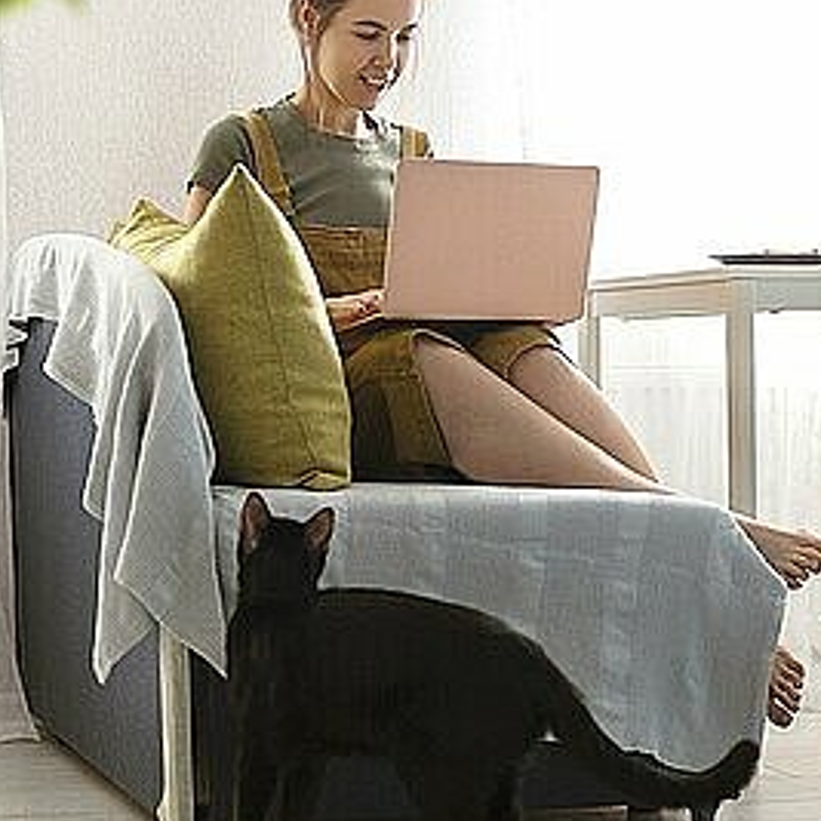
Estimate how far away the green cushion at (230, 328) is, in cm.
293.9
